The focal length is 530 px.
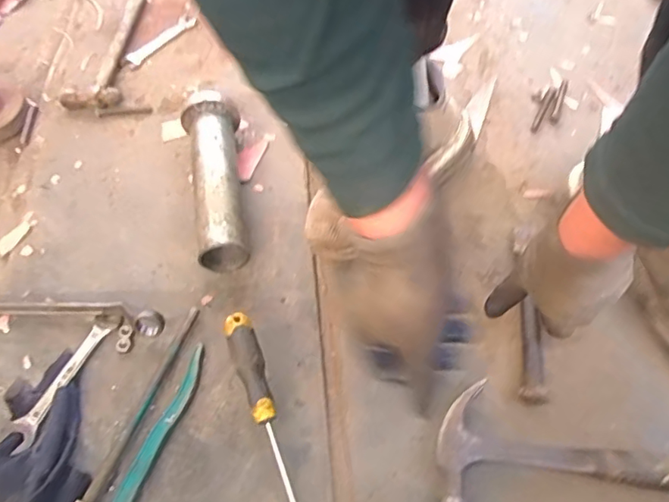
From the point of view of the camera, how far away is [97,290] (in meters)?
0.665

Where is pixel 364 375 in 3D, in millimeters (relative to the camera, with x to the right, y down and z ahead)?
(33, 135, 574)

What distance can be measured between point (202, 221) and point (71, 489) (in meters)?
0.307

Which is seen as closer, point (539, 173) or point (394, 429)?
point (394, 429)

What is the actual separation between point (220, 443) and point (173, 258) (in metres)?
0.247

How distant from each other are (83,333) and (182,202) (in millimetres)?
209

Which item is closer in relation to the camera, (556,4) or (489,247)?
(489,247)

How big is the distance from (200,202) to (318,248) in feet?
0.556

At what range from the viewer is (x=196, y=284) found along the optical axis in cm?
65.7

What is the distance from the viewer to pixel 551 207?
673 millimetres

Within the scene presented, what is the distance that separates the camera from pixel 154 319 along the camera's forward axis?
0.603m

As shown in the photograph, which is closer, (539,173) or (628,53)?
(539,173)

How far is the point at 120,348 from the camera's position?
2.011 feet

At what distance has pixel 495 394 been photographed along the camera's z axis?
544 millimetres

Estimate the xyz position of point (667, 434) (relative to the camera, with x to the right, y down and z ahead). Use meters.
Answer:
(0.335, 0.185, 0.518)

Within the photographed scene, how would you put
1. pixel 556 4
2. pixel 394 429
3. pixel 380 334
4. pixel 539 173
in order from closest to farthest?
pixel 380 334 → pixel 394 429 → pixel 539 173 → pixel 556 4

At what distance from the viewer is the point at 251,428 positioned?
0.555 metres

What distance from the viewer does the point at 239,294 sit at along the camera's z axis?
642 mm

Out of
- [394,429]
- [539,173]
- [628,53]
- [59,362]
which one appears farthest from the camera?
[628,53]

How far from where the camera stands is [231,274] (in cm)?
66.5

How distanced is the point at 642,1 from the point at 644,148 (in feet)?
2.470

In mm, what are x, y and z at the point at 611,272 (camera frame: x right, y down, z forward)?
(249, 19, 465)

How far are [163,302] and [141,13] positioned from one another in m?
0.598
